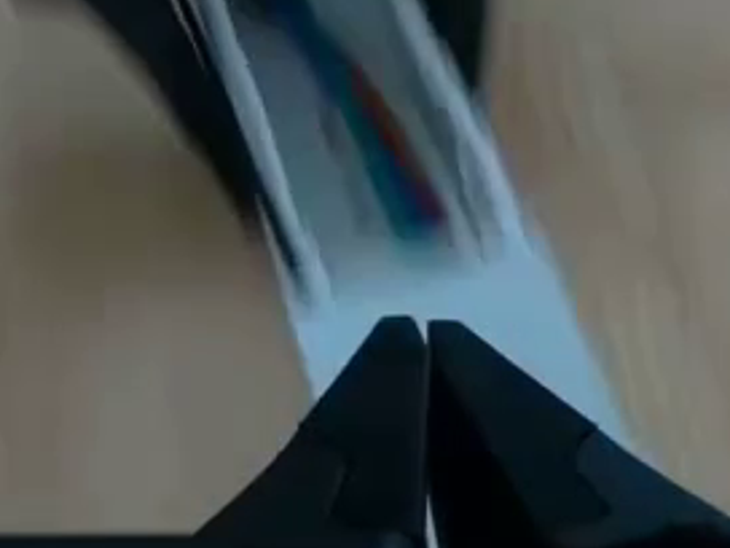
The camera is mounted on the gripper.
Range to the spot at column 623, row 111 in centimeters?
24.2 cm
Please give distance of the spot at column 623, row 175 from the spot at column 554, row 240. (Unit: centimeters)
2.8 cm
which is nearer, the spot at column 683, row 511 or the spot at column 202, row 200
the spot at column 683, row 511
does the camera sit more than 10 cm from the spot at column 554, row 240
yes
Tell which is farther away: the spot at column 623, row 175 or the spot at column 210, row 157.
the spot at column 623, row 175
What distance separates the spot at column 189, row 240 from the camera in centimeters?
22.3 cm
